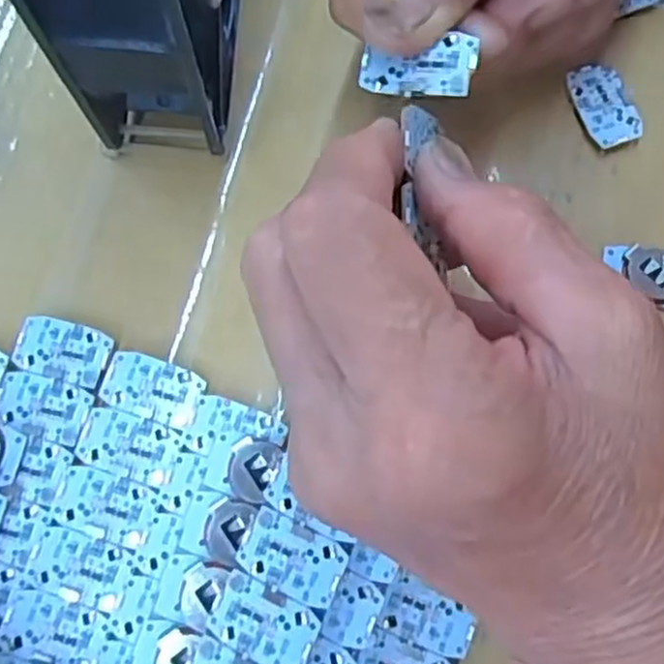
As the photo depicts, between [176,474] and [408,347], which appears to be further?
[176,474]

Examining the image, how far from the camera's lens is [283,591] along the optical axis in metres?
0.21

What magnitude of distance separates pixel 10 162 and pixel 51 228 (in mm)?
29

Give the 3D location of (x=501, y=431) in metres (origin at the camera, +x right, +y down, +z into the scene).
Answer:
(0.027, 0.016, 0.120)

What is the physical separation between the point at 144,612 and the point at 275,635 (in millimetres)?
41

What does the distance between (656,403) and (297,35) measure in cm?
18.2

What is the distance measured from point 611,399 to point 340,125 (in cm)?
15.0

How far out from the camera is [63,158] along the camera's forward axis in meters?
0.26

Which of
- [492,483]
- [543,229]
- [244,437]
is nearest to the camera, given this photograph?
[492,483]

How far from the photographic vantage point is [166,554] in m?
0.22

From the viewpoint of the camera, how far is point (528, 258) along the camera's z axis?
0.15 m

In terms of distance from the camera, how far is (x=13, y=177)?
0.26m

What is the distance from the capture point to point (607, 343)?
14.3cm

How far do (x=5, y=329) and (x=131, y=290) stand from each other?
4.1cm

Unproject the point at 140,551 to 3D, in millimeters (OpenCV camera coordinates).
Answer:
(-56, 64, 226)

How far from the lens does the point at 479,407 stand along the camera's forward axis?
120 mm

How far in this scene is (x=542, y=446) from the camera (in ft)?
0.41

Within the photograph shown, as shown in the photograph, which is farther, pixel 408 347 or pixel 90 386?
pixel 90 386

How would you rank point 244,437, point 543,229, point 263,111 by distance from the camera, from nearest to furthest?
point 543,229, point 244,437, point 263,111

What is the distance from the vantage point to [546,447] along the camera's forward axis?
125 millimetres

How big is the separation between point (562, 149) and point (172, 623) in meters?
0.19

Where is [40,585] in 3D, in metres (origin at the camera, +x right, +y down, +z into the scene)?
(-0.084, 0.073, 0.225)

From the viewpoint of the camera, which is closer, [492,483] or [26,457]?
[492,483]
